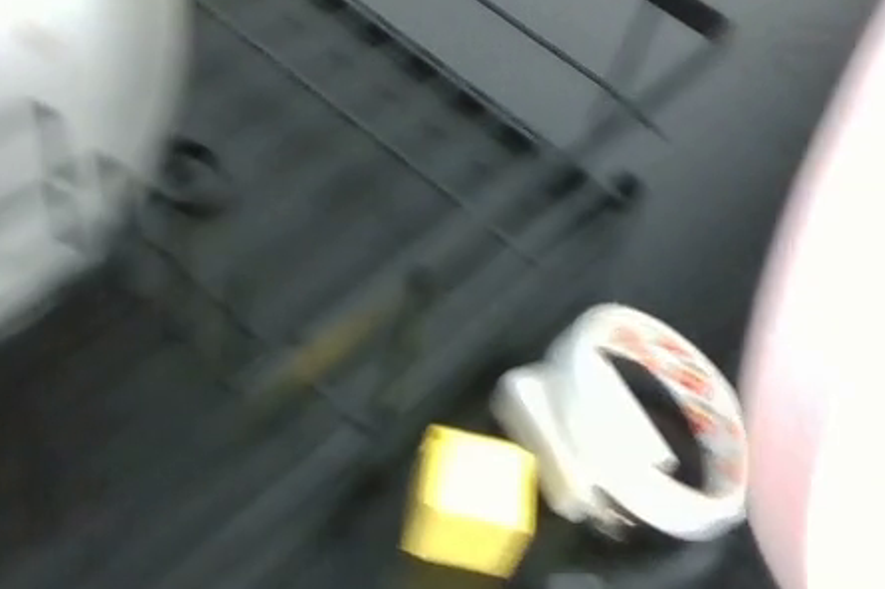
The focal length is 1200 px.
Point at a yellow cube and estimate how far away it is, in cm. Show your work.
Pixel: (472, 500)
Edge pixels: (459, 570), (488, 436)
Apparent span = √((488 - 459)² + (570 - 436)²) = 137 px
Real span ≈ 5.5 cm
Distance from the camera = focal length × real span / apparent span = 1200 × 5.5 / 137 = 48.2 cm
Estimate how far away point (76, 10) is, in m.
0.435
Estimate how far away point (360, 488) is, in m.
0.494
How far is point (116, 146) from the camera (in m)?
0.483
